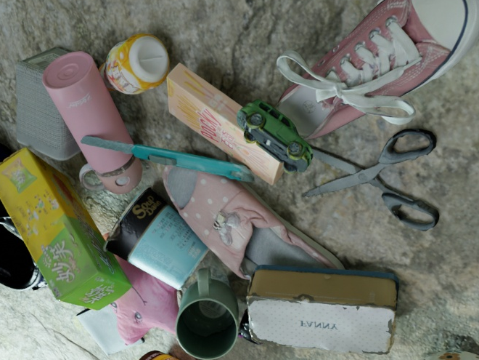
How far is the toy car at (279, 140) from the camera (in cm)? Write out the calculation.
Opposite edges: (240, 109), (310, 161)
Physical size ≈ 8.9 cm
Size in pixels = √((310 - 240)² + (161 - 109)²) = 87 px
Focal length ≈ 670 px
Depth = focal length · physical size / size in pixels = 670 · 8.9 / 87 = 68.5 cm
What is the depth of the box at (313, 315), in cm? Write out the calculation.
Opposite edges: (246, 299), (396, 311)
Physical size ≈ 17.6 cm
Size in pixels = √((396 - 246)² + (311 - 299)²) = 150 px
Depth = focal length · physical size / size in pixels = 670 · 17.6 / 150 = 78.6 cm
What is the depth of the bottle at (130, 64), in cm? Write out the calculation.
Opposite edges: (100, 67), (169, 67)
Physical size ≈ 8.2 cm
Size in pixels = 169 - 100 = 69 px
Depth = focal length · physical size / size in pixels = 670 · 8.2 / 69 = 79.6 cm
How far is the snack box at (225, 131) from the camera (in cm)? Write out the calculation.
Opposite edges: (166, 80), (282, 165)
Physical size ≈ 16.2 cm
Size in pixels = √((282 - 166)² + (165 - 80)²) = 144 px
Depth = focal length · physical size / size in pixels = 670 · 16.2 / 144 = 75.4 cm
